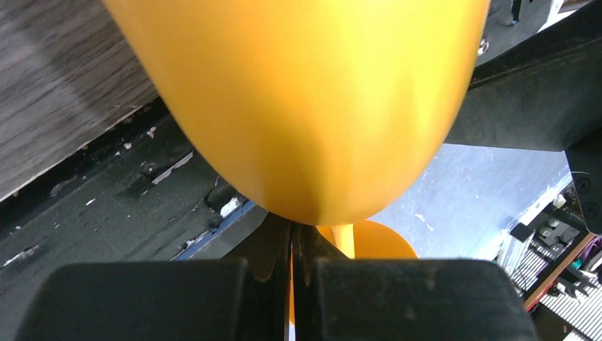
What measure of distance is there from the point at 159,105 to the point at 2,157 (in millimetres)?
47

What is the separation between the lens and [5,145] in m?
0.094

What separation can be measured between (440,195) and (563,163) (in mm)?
369

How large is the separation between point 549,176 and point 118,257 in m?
0.599

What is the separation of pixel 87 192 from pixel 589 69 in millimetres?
167

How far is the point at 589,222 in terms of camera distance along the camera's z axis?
12.1 cm

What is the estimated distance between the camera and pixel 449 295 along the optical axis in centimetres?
3.2

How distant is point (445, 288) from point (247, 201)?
0.134 meters

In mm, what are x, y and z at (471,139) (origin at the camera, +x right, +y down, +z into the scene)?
(70, -13, 134)

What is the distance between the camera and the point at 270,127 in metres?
0.061

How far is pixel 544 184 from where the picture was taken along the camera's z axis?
515 millimetres

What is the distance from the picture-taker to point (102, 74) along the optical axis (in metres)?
0.099

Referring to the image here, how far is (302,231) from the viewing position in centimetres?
10.7

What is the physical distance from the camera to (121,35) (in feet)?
0.319

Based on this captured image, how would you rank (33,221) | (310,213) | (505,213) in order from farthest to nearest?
(505,213) → (33,221) → (310,213)

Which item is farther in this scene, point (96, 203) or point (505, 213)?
point (505, 213)

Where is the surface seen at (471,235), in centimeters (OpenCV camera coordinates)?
(21.8, 8.4, 41.6)

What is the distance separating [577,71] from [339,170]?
0.087 m

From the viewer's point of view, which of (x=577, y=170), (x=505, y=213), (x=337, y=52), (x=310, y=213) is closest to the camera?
(x=337, y=52)

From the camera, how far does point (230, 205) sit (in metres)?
0.154

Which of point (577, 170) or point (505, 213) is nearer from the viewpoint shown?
point (577, 170)

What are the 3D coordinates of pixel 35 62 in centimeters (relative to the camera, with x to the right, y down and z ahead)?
(-7.3, -3.0, 8.8)

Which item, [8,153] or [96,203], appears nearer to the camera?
[8,153]
